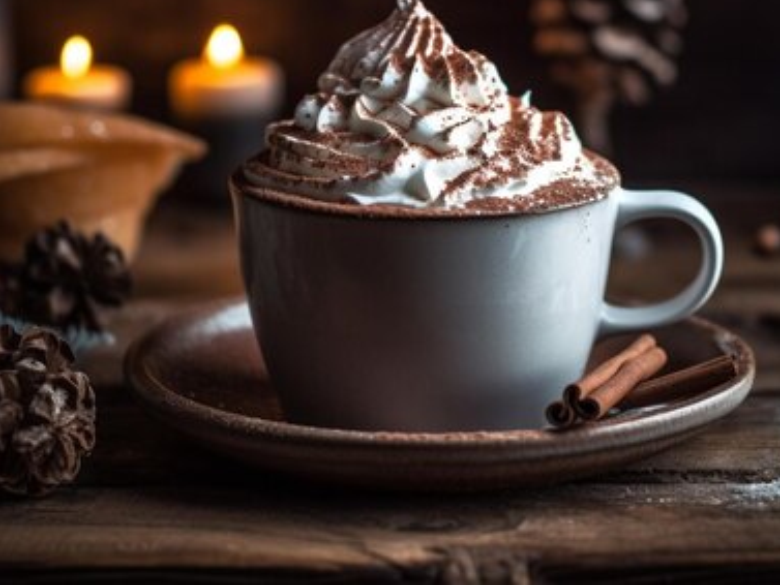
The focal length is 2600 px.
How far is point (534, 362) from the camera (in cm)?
71.2
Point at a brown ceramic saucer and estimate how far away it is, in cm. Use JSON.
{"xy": [255, 430], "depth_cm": 67.3}
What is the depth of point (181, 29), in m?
1.157
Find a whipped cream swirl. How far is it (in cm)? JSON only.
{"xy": [414, 125], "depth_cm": 71.6}
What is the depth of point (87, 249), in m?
0.840
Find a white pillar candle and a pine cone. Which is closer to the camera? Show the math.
White pillar candle: pixel (224, 108), depth ≈ 107.8 cm
Pine cone: pixel (19, 412), depth ≈ 69.3 cm
Compare the depths: 69.3 < 107.8
Closer: pine cone
